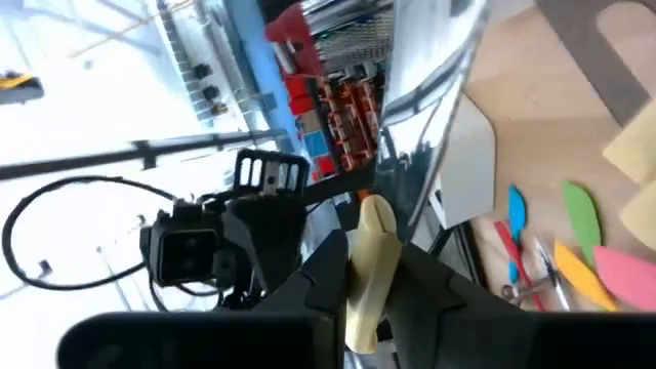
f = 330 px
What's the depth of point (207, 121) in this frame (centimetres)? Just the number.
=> 375.1
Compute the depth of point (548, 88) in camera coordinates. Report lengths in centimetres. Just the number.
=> 28.4
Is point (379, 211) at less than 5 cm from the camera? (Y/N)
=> N
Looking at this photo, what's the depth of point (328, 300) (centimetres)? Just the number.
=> 6.1
